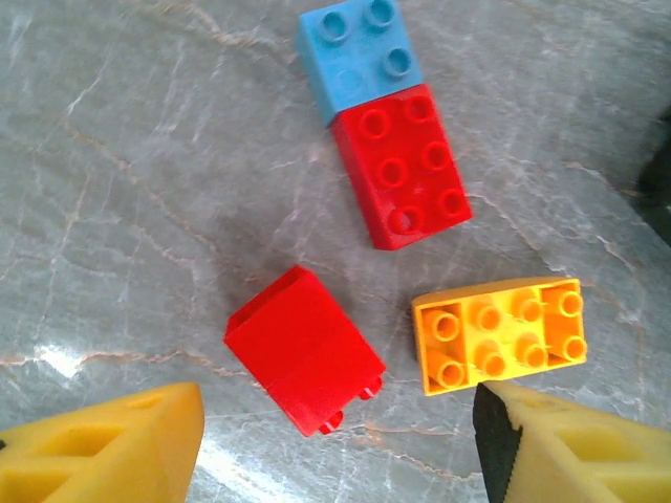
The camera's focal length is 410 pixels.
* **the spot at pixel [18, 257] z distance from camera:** 131 millimeters
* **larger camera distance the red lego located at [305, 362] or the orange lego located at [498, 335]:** the orange lego
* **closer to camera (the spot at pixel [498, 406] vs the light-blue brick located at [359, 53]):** the spot at pixel [498, 406]
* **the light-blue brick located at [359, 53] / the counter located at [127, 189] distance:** 88 millimeters
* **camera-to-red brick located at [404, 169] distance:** 131 millimeters
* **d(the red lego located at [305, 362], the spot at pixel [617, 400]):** 147 millimeters
